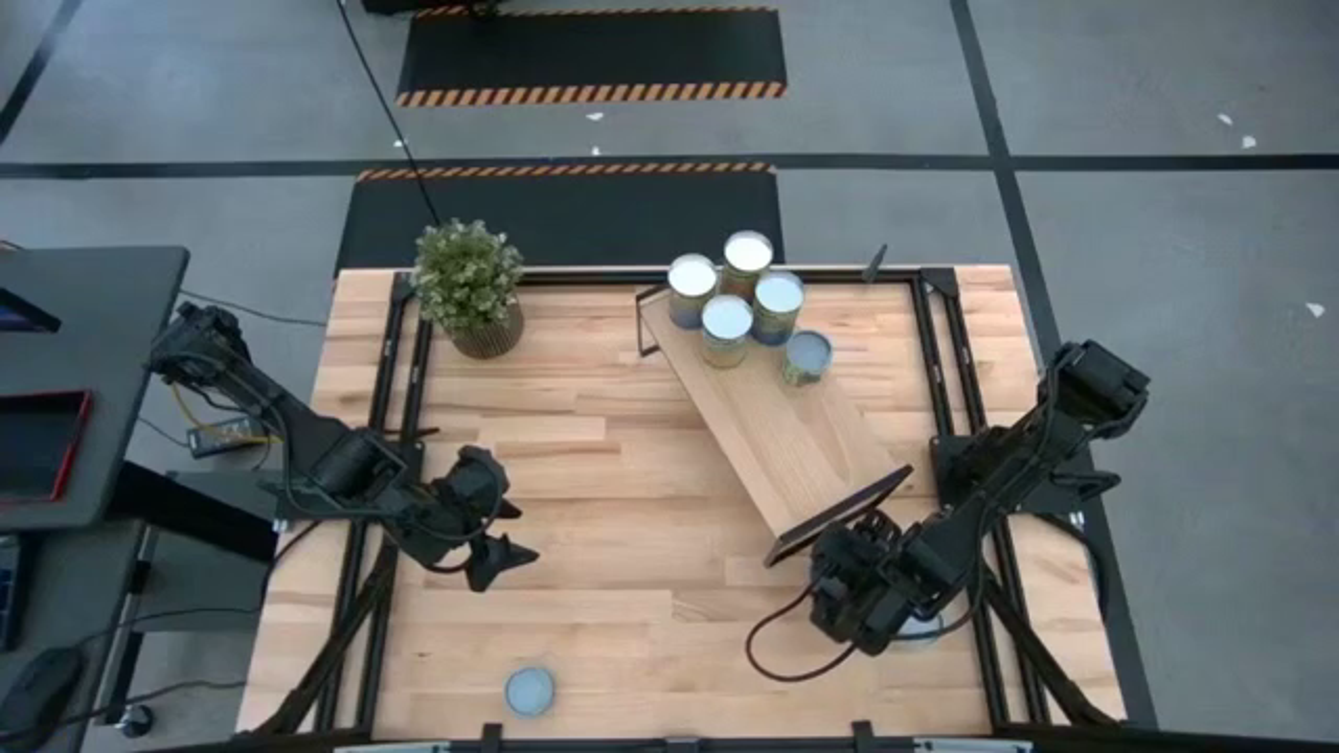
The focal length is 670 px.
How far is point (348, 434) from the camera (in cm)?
67.6
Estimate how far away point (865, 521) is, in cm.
89.9
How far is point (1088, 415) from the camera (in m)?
0.698
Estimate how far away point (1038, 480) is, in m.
0.660
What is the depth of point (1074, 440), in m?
0.641
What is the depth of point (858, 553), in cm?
84.0
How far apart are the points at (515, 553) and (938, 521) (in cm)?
47.2
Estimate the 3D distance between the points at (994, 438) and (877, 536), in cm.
20.3
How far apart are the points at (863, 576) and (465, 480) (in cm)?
49.0
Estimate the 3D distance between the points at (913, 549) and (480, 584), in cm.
47.1
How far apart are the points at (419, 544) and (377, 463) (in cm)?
10.3
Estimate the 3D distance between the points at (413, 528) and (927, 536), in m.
0.531
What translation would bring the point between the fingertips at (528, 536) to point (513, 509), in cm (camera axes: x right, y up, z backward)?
-2.2, 3.1, -1.7
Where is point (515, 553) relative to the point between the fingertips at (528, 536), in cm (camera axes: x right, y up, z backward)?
0.1, -0.2, 7.3
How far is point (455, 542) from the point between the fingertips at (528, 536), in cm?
10.5
